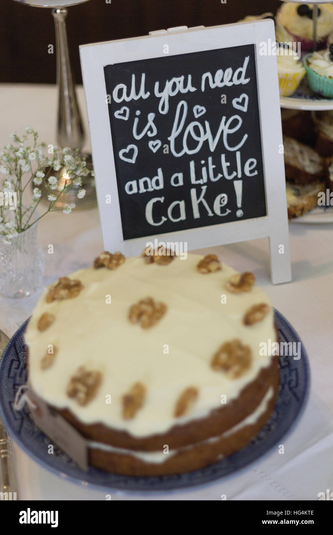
the chalkboard sign located at (188, 139) estimated length ... 29.0 cm
the chalkboard sign located at (188, 139) distance from lens ... 93.0 cm
physical length of the white frosting on cake located at (147, 346) ... 20.8 cm
foreground pick, the cupcake located at (288, 71) vs the white frosting on cake located at (147, 346) ... the white frosting on cake
